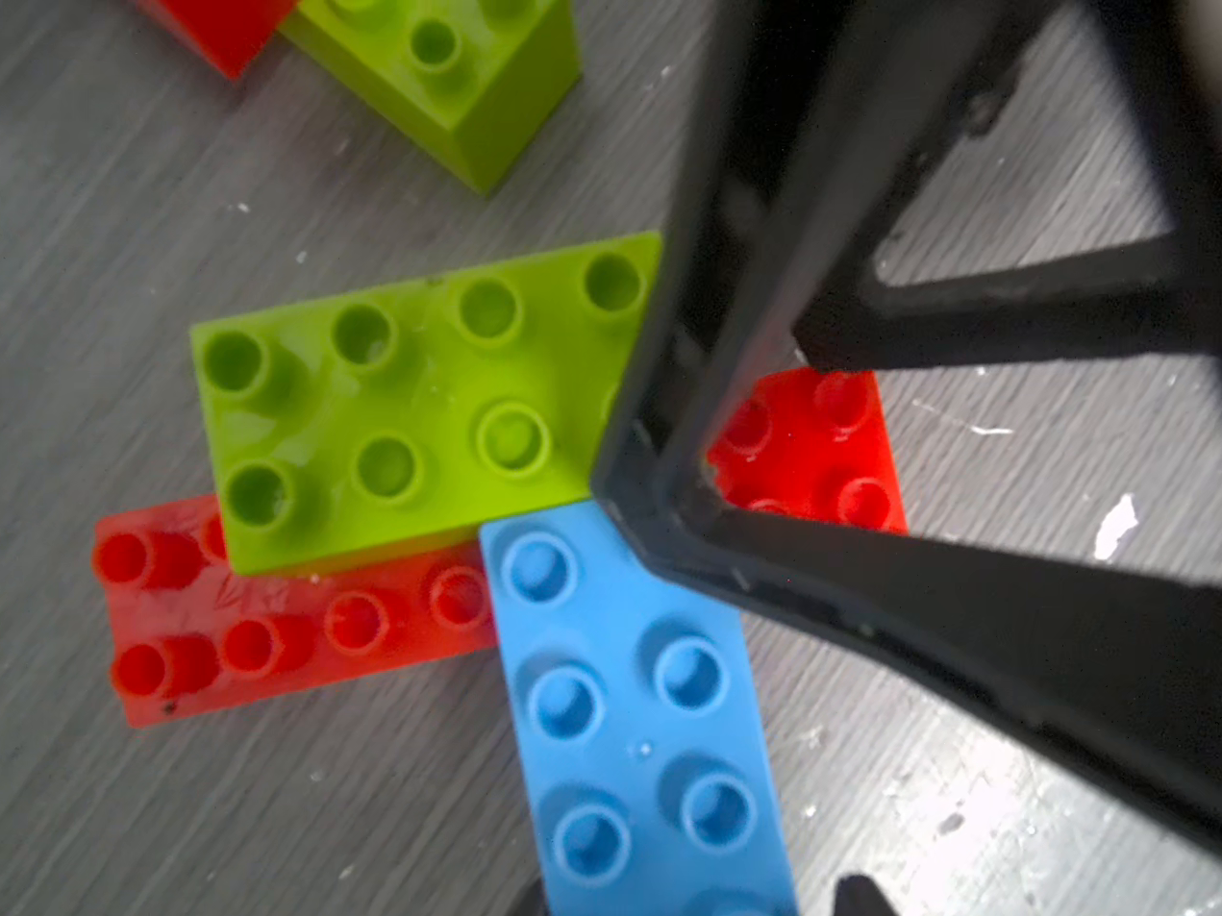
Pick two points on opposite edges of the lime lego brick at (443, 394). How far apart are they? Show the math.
Actual size ≈ 3.2 cm
Edges: (420, 280), (473, 535)
Size in pixels = √((473 - 420)² + (535 - 280)²) = 260 px
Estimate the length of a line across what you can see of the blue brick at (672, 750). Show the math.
Actual size ≈ 3.0 cm
Edges: (526, 780), (762, 733)
Size in pixels = √((762 - 526)² + (780 - 733)²) = 241 px
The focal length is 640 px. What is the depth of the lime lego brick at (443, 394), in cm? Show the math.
Depth = focal length × actual size / size in pixels = 640 × 3.2 / 260 = 7.9 cm
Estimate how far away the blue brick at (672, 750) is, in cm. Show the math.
Depth = focal length × actual size / size in pixels = 640 × 3.0 / 241 = 8.0 cm
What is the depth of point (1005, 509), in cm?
12.6
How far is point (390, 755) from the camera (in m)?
0.119
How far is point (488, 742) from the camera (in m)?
0.120
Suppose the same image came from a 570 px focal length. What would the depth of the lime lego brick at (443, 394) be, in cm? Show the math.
Depth = focal length × actual size / size in pixels = 570 × 3.2 / 260 = 7.0 cm
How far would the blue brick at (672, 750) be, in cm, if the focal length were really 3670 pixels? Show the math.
Depth = focal length × actual size / size in pixels = 3670 × 3.0 / 241 = 45.7 cm
